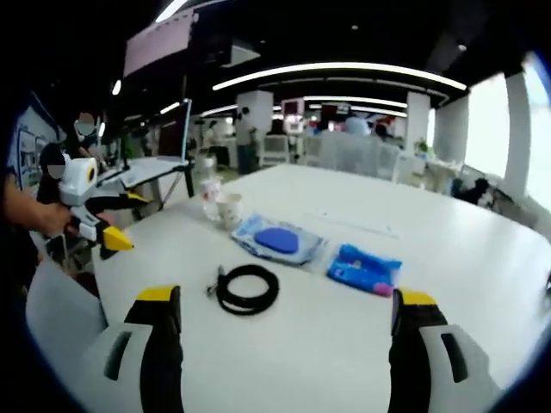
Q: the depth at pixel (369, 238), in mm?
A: ~424 mm.
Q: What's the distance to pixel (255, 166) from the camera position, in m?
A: ~3.59 m.
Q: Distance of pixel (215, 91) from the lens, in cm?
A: ~490 cm.
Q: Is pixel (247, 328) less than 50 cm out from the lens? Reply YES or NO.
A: YES.
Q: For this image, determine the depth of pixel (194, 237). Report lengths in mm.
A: ~432 mm.
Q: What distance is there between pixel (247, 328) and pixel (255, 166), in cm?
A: ~356 cm.
